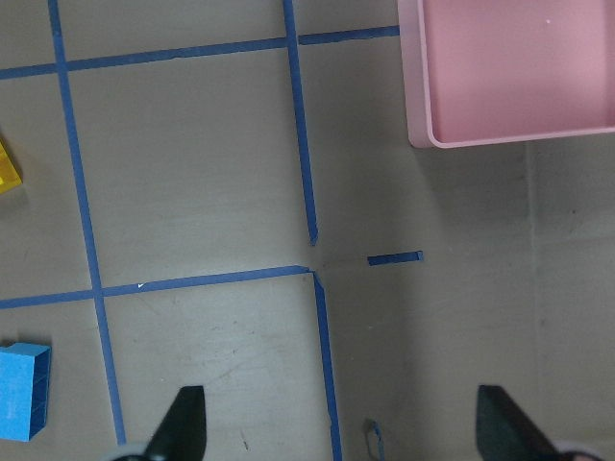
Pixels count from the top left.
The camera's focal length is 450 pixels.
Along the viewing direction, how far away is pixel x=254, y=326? Its depth is about 49.1 centimeters.
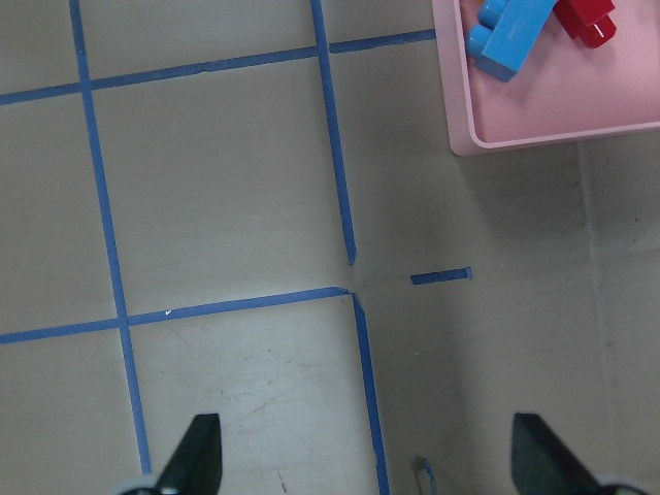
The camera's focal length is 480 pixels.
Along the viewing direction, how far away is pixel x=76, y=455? Its depth is about 49.3 centimeters.
